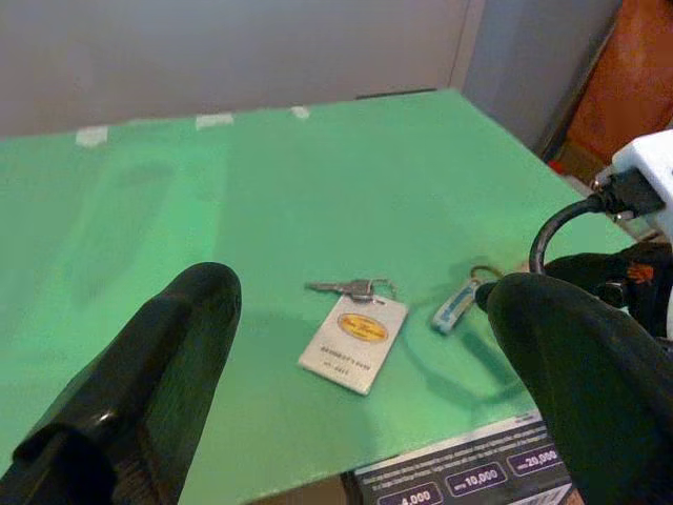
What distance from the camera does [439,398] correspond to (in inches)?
10.68

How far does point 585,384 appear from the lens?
0.070 meters

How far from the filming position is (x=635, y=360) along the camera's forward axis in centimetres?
6.2

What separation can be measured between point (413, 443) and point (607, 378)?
20.8cm

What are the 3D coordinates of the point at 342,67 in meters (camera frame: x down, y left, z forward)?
(-0.328, -0.008, 0.756)

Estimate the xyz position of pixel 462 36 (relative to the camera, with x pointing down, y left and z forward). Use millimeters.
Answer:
(-404, -233, 791)

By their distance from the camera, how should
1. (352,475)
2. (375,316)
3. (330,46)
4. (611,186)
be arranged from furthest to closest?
(330,46) → (375,316) → (352,475) → (611,186)

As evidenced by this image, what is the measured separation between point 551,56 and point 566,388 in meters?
1.007

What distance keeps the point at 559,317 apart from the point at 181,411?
2.67 inches

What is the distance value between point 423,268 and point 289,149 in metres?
0.225

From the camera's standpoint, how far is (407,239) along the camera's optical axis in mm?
379

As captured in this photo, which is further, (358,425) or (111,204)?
(111,204)

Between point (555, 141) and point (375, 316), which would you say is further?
point (555, 141)

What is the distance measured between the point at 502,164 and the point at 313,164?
21.4cm

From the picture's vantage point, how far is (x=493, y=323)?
9.9 cm

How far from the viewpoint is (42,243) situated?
362 mm

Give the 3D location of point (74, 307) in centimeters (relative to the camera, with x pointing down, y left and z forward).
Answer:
(4.2, 19.5, 31.2)

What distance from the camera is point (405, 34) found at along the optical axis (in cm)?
75.9

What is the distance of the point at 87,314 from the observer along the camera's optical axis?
12.12 inches

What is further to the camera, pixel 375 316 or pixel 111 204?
pixel 111 204

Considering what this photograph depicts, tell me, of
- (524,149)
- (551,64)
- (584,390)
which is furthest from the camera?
(551,64)

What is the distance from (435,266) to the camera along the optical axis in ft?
1.166

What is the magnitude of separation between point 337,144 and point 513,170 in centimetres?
20.2
